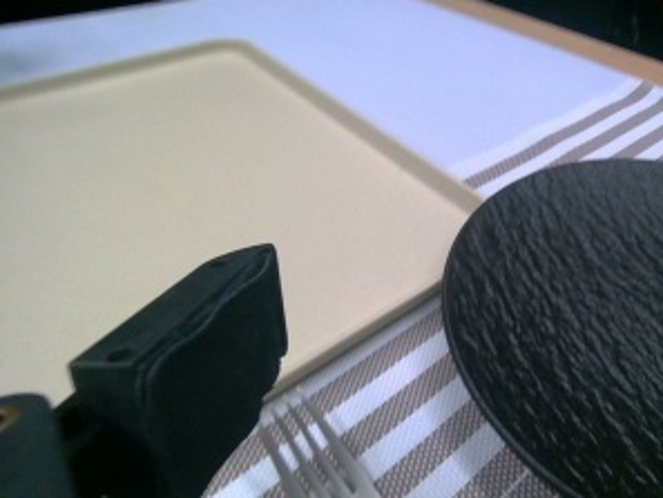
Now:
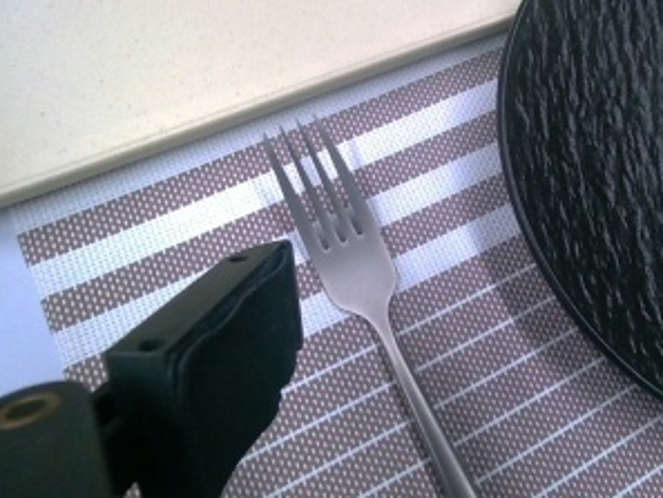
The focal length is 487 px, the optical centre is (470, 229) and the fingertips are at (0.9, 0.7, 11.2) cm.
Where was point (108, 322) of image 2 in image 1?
out of view
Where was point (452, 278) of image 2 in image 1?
out of view
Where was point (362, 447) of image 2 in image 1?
out of view
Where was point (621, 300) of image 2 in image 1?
[611, 471]
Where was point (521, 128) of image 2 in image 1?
[472, 352]
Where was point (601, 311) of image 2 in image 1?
[596, 485]
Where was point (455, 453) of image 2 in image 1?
out of view
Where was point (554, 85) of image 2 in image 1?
[489, 315]
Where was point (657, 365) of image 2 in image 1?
out of view
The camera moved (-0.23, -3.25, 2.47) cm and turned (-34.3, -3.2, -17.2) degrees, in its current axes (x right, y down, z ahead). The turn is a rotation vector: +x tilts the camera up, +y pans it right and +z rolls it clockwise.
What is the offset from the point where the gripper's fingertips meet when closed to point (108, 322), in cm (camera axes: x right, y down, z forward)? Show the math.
In image 1: out of view, so can't triangulate
Estimated depth ≈ 14.6 cm
Right of the camera = (x − centre x) × depth ÷ focal length = (108 − 470) × 14.6 ÷ 487 = -10.9 cm
Down from the camera = (y − centre y) × depth ÷ focal length = (322 − 229) × 14.6 ÷ 487 = 2.8 cm
Offset = (right, down, depth) − fingertips = (-10.9, 2.8, 14.6) − (0.9, 0.7, 11.2) = (-11.8, 2.1, 3.4) cm
If I closed now, would that point be between the fingertips? no
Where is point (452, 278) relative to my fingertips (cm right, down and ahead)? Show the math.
In image 1: out of view, so can't triangulate
Estimated depth ≈ 16.4 cm
Right of the camera = (x − centre x) × depth ÷ focal length = (452 − 470) × 16.4 ÷ 487 = -0.6 cm
Down from the camera = (y − centre y) × depth ÷ focal length = (278 − 229) × 16.4 ÷ 487 = 1.7 cm
Offset = (right, down, depth) − fingertips = (-0.6, 1.7, 16.4) − (0.9, 0.7, 11.2) = (-1.5, 1.0, 5.2) cm
If I closed now, would that point be between the fingertips? no
